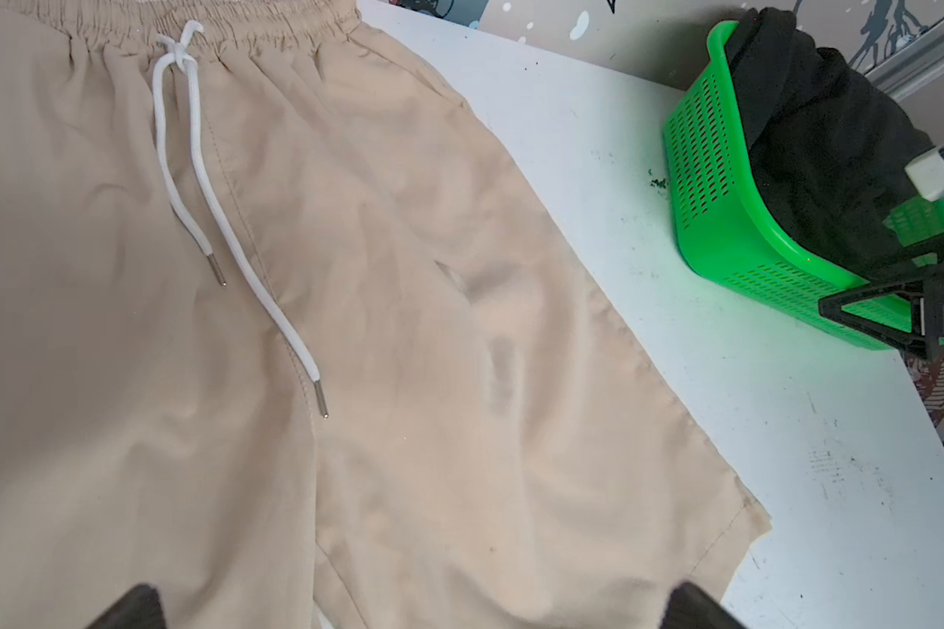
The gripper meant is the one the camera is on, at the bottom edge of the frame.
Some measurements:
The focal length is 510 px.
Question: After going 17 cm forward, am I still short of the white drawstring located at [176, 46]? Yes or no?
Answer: yes

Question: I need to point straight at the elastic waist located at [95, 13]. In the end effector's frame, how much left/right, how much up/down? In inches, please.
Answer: 7.9 in to the left, 4.2 in up

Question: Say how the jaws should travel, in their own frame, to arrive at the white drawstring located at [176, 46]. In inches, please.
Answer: 6.1 in to the left, 3.4 in up, 12.8 in forward

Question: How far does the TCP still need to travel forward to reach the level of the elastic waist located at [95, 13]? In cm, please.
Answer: around 31.9 cm

